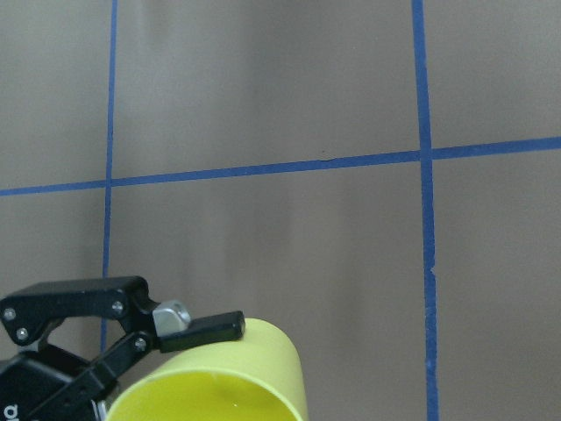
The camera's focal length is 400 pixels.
Relative to the spot at pixel (462,79), the spot at pixel (143,90) is further back by 16.3 cm.
The actual distance between the spot at pixel (198,153) and the spot at pixel (343,316) is close to 24.7 cm.
The distance from the camera to the spot at pixel (198,153) comes out to 47.7 cm.
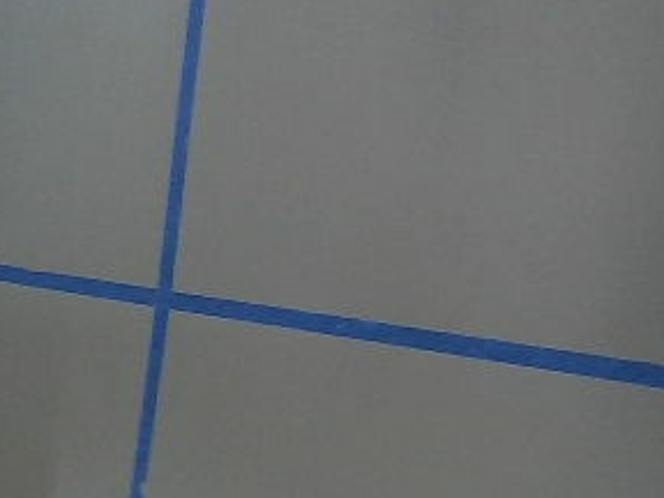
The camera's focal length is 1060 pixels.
The actual distance between the spot at pixel (570,174) and the spot at pixel (227,314) is close to 19.0 cm.
The distance from the camera to the spot at pixel (473,127) comes out to 50.3 cm.
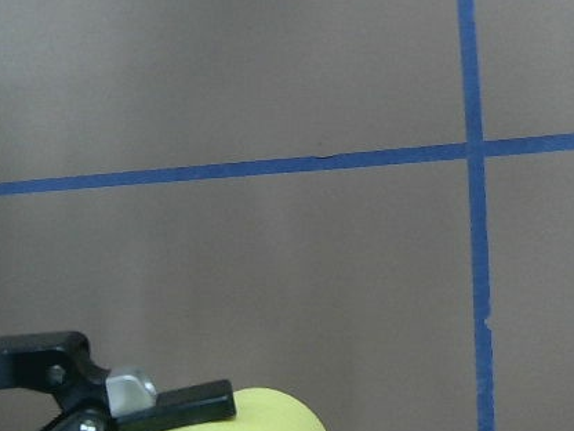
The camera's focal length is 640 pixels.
The actual distance between the spot at pixel (101,191) and the spot at pixel (8,423) is close to 19.0 cm.
The distance from the camera to the spot at pixel (388,127) comes out to 41.1 cm.
